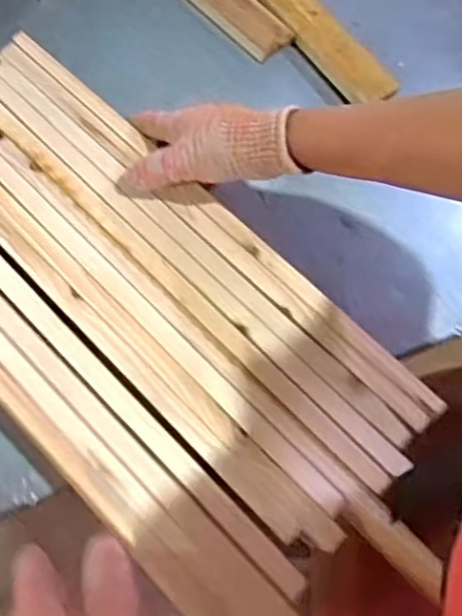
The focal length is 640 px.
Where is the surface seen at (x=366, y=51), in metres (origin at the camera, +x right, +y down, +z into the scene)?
(0.155, -0.290, 0.718)

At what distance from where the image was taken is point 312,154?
1.657 ft

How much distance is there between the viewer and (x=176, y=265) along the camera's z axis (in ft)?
1.841

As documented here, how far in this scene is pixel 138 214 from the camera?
0.565 meters

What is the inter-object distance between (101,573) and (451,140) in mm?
355

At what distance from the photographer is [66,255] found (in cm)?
53.7

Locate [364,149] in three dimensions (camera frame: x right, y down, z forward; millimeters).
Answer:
(97, -118, 482)

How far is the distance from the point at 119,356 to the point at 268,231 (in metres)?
0.205

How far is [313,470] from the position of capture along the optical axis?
545 mm

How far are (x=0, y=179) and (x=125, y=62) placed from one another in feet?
0.728

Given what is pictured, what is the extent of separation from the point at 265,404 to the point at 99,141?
0.870 feet

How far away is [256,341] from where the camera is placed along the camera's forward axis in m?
0.559

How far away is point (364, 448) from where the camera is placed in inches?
22.02

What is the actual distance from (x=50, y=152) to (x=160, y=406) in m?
0.240

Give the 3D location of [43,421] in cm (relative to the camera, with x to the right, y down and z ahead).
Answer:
(-14.5, 8.5, 50.7)

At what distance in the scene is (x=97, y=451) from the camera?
511 millimetres

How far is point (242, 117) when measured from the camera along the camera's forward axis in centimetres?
51.7

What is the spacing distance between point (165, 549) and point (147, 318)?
16.2 centimetres

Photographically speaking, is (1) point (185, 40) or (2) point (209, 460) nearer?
(2) point (209, 460)
